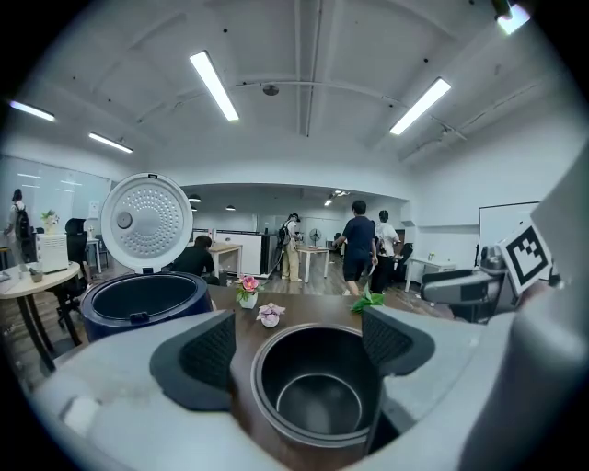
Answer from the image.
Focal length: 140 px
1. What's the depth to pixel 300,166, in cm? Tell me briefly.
From where the picture was taken, pixel 300,166 is about 280.5 centimetres away.
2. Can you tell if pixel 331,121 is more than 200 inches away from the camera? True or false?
false
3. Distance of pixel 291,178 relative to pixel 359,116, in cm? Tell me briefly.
Pixel 291,178 lies at a distance from pixel 359,116 of about 187.4 centimetres.
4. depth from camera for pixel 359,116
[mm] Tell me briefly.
From the viewpoint of this photo, pixel 359,116 is 2016 millimetres away.
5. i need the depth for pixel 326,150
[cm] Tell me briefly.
From the lens, pixel 326,150 is about 277.3 centimetres away.
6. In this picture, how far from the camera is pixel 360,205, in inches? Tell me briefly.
Relative to the camera, pixel 360,205 sits at a depth of 72.3 inches.
